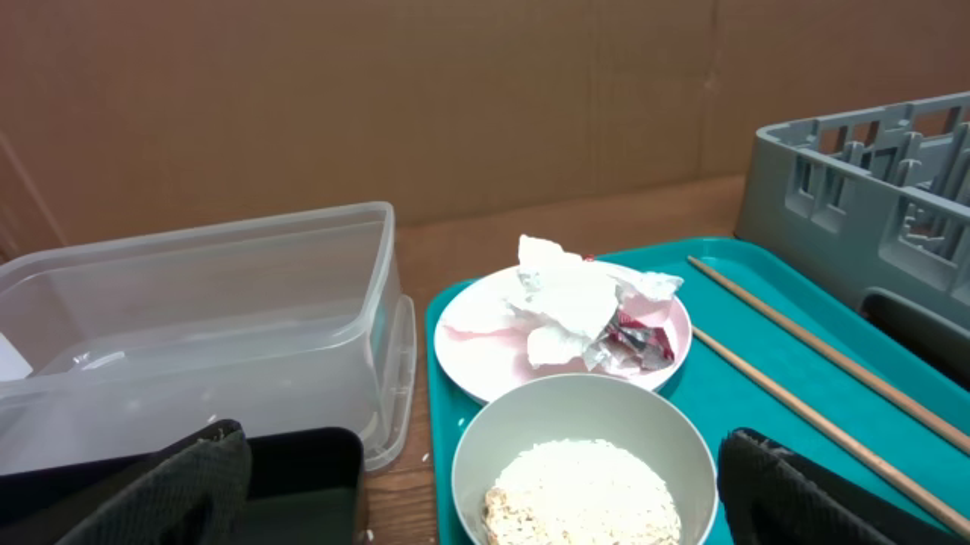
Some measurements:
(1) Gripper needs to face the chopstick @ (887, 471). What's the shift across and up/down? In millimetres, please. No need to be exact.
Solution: To line the gripper up with the chopstick @ (887, 471), it should move 205 millimeters right and 127 millimeters down.
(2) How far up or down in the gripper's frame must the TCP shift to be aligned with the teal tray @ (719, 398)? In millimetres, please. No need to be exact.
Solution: In the gripper's own frame, the vertical correction needed to align with the teal tray @ (719, 398) is 135 millimeters down.
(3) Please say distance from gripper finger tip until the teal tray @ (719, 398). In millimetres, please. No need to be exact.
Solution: Right now, the teal tray is 265 millimeters from the gripper tips.
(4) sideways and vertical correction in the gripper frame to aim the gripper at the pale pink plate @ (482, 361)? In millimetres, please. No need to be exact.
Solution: The in-plane displacement from the gripper axis to the pale pink plate @ (482, 361) amounts to 2 millimeters left and 146 millimeters down.
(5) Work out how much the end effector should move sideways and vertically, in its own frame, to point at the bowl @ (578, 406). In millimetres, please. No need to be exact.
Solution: In the tool frame, pointing the fingers straight at the bowl @ (578, 406) calls for a shift of 52 millimeters right and 117 millimeters down.
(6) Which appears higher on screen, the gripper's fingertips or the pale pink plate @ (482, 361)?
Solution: The pale pink plate @ (482, 361) is higher in the image.
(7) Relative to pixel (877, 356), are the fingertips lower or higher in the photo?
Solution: In the photo, the fingertips appear lower than pixel (877, 356).
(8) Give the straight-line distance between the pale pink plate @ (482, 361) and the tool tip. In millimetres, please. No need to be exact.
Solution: The pale pink plate lies roughly 271 millimeters from the fingertips.
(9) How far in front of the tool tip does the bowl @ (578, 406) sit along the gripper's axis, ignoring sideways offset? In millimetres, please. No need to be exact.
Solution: The along-axis distance from the fingertips to the bowl @ (578, 406) works out to 146 millimeters.
